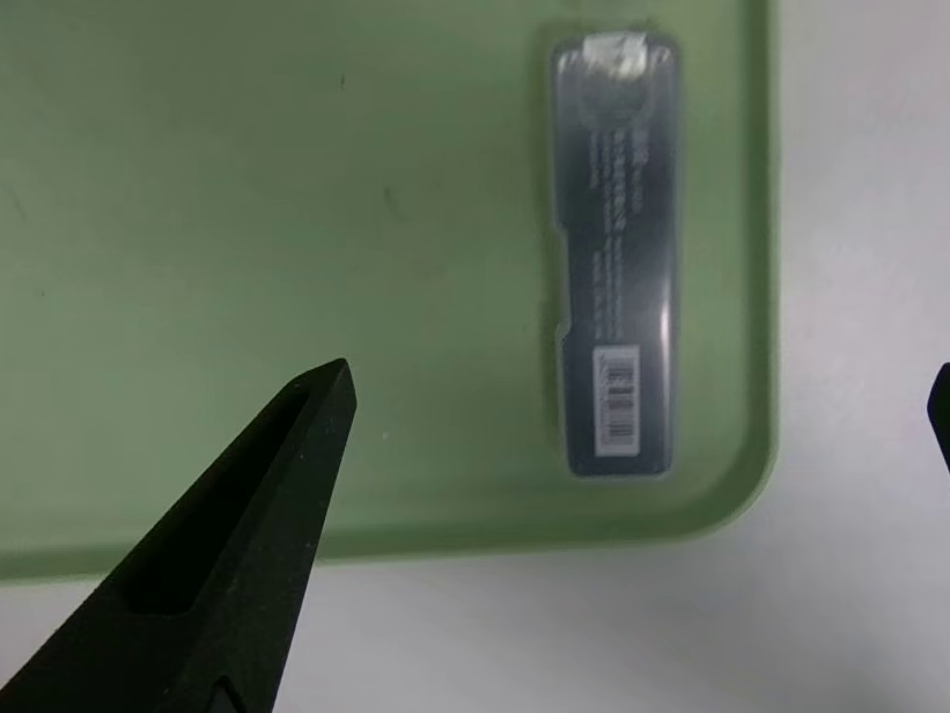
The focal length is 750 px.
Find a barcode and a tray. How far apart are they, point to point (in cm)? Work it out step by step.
Barcode: at (617, 360), depth ≈ 21.8 cm
Tray: at (179, 198), depth ≈ 22.0 cm
Difference across the image ≈ 13.8 cm
Depth difference = 22.0 - 21.8 = 0.2 cm
Total distance = √(difference across the image² + depth difference²) = √(13.8² + 0.2²) = 13.8 cm
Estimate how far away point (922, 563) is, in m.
0.260
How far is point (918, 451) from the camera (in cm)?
24.4
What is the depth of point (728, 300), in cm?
22.5
